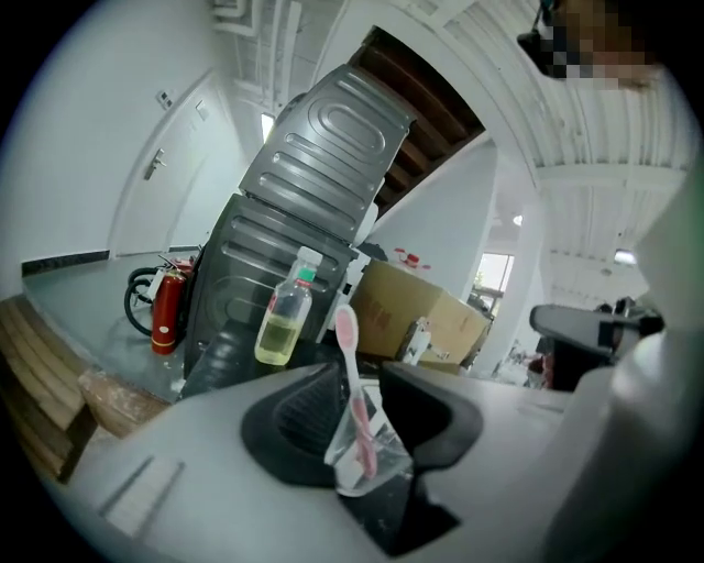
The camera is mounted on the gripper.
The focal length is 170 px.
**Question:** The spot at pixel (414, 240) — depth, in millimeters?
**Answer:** 1570

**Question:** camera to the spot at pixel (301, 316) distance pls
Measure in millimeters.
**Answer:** 267

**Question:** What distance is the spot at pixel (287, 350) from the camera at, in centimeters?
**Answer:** 26.9

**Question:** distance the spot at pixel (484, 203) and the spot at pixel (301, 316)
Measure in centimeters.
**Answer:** 145.5

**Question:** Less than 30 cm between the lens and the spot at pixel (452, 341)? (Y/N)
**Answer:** N.

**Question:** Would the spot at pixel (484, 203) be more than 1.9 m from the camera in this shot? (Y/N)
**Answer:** N.

